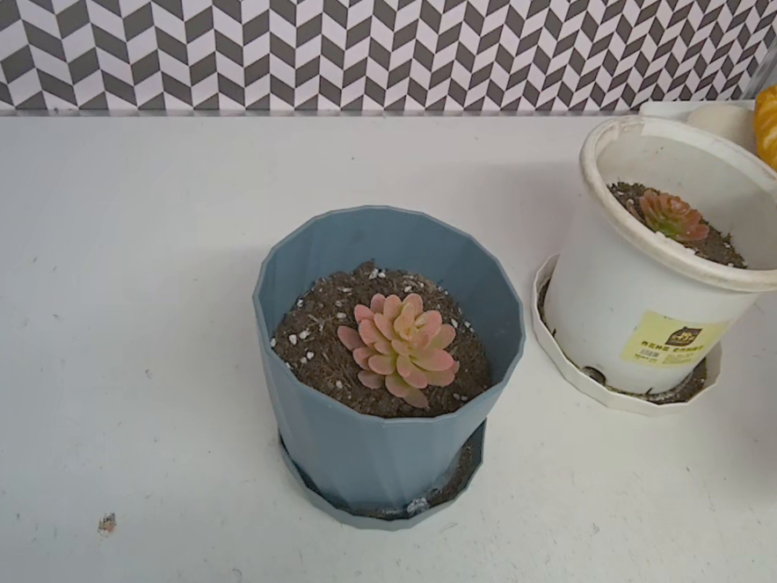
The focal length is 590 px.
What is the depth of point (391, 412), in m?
0.32
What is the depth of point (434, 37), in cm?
64.6
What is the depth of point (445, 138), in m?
0.65
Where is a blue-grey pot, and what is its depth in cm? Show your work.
Position in the image: (373, 462)
Opposite edges: (265, 374), (523, 336)
Apparent size = sqrt((523 - 265)^2 + (374 - 336)^2) = 261 px
Real size: about 13.8 cm
Depth = focal length * real size / apparent size = 590 * 13.8 / 261 = 31.2 cm
